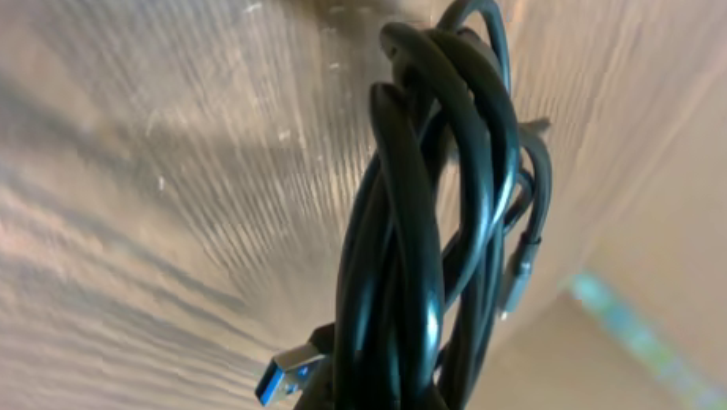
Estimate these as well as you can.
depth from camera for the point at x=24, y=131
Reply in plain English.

4.7 inches.

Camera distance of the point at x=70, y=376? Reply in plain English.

That's 7.7 inches.

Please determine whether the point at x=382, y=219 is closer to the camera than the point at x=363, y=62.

Yes

